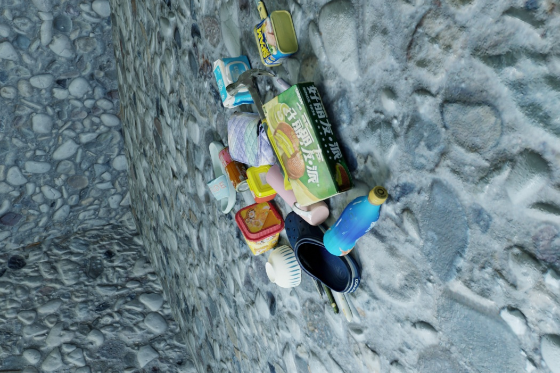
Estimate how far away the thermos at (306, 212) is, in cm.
114.7
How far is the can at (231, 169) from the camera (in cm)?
148.9
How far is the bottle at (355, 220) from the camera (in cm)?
95.6
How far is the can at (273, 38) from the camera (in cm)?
108.4
